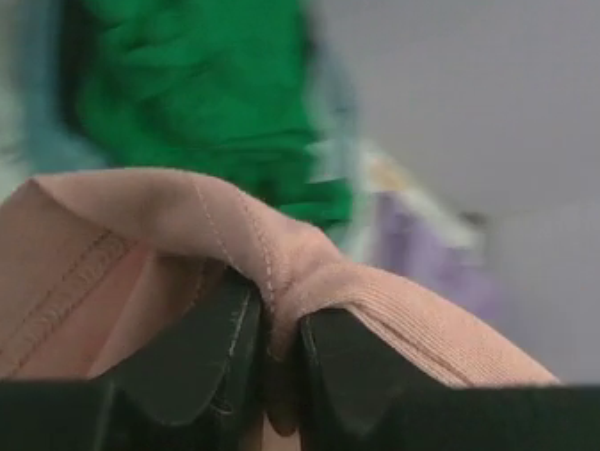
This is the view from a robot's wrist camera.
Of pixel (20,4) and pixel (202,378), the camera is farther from pixel (20,4).
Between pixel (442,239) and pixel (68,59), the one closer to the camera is pixel (68,59).
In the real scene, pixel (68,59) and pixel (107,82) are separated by 4.3 centimetres, point to point.
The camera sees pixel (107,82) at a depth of 55.9 centimetres.
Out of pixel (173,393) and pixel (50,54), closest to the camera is pixel (173,393).
